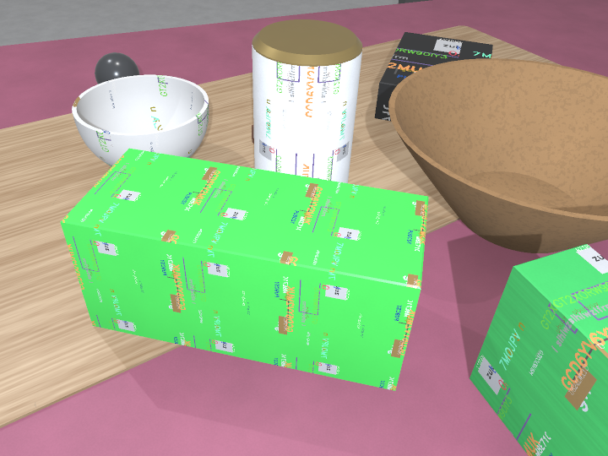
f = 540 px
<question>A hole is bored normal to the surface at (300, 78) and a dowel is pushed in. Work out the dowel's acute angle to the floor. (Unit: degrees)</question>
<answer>0</answer>
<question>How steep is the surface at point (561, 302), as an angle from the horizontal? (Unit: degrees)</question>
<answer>1</answer>
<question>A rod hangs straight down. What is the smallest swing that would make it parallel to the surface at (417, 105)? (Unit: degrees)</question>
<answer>37</answer>
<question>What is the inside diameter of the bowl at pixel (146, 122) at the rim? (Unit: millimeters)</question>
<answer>91</answer>
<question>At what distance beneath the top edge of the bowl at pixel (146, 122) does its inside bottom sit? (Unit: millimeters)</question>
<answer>49</answer>
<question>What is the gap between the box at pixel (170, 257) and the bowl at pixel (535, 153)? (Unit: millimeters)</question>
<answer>25</answer>
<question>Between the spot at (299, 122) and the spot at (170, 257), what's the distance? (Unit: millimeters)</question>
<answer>119</answer>
